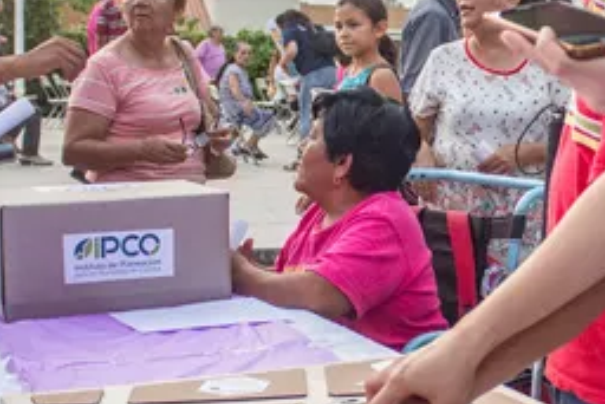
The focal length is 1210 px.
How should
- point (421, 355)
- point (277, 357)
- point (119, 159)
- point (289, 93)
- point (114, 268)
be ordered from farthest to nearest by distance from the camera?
point (289, 93) > point (119, 159) > point (114, 268) > point (277, 357) > point (421, 355)

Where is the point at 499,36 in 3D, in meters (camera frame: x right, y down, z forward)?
(0.16, -0.13, 0.97)

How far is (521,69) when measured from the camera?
355 cm

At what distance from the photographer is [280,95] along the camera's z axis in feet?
42.8

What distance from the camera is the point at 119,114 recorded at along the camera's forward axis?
347 centimetres

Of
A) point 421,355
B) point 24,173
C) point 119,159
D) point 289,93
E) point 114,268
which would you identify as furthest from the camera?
point 289,93

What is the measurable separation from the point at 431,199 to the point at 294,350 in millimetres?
1709

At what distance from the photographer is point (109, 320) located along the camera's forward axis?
6.98ft

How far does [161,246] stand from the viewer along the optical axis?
2229 millimetres

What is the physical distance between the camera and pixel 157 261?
2.23m

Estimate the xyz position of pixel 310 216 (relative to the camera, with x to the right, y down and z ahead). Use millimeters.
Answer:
(20, 32, 2739)

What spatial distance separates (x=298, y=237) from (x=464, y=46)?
123 centimetres

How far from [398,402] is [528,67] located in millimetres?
2555

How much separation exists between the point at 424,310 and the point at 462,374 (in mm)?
1297

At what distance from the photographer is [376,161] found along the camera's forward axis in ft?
8.10

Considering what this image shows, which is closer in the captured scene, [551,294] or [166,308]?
[551,294]

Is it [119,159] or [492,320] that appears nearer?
[492,320]

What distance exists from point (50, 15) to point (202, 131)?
47.3 ft

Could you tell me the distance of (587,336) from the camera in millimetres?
1480

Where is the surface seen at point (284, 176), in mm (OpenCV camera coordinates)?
(-145, -222, 10373)

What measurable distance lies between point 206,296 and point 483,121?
59.4 inches

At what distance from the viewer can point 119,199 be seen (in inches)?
85.3
